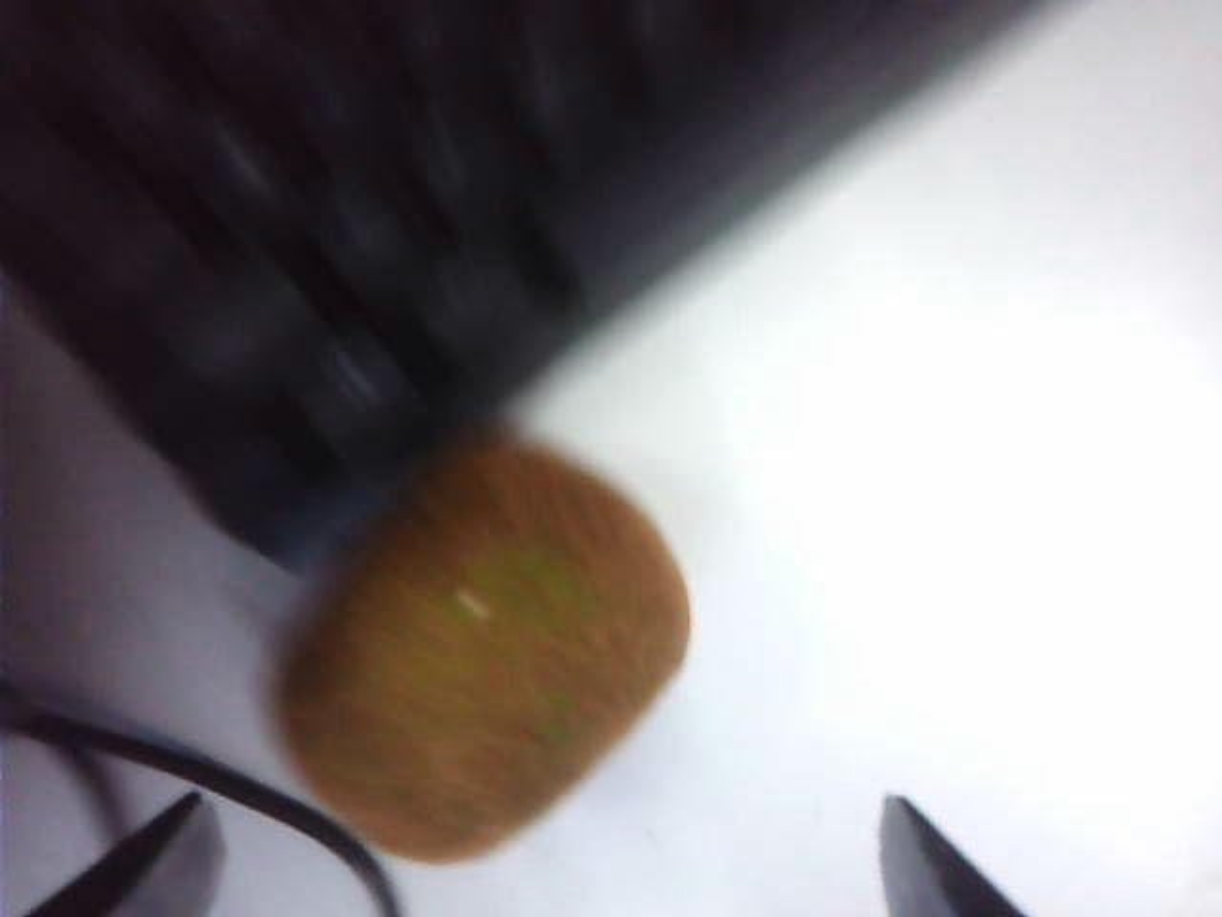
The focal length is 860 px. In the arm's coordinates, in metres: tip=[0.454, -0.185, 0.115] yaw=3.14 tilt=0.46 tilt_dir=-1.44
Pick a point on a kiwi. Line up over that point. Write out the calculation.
Kiwi: pixel (487, 640)
Where the gripper would land: (579, 704)
Offset right in the picture ≈ -0.013 m
Offset up in the picture ≈ 0.010 m
Picture right, in the arm's axes = (cos(yaw), sin(yaw)) = (cos(3.14), sin(3.14)) = (-1.000, 0.002)
Picture up, in the arm's axes = (-sin(yaw), cos(yaw)) = (-0.002, -1.000)
Move = offset right · picture right + offset up · picture up = -0.013 · (-1.000, 0.002) + 0.010 · (-0.002, -1.000) = (0.013, -0.010) m
Goal = tip + move = (0.454, -0.185) + (0.013, -0.010) = (0.467, -0.195) m
Length of the move = √(0.013² + (-0.010)²) = 0.016 m
Already lined up (within 0.02 m)? 0.016 < 0.02, so yes
